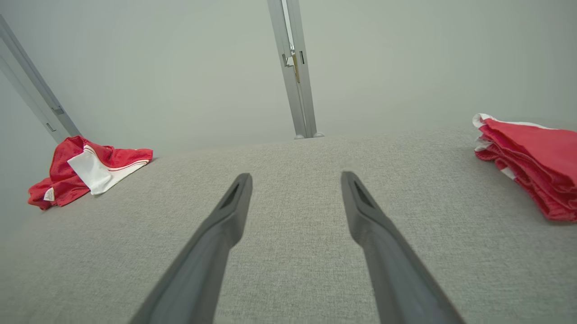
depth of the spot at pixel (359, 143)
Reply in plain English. The range from the camera to the spot at pixel (359, 143) is 0.396 m.
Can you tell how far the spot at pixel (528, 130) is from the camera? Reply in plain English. In this image, the depth of the spot at pixel (528, 130) is roughly 0.257 m.
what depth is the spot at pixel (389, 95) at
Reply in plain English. The spot at pixel (389, 95) has a depth from the camera of 0.660 m.
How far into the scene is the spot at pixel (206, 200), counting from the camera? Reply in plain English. The depth of the spot at pixel (206, 200) is 0.329 m.
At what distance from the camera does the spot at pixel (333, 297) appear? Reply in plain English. The distance from the camera to the spot at pixel (333, 297) comes out to 0.187 m.
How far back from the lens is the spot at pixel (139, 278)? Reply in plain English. The camera sees the spot at pixel (139, 278) at a depth of 0.240 m.
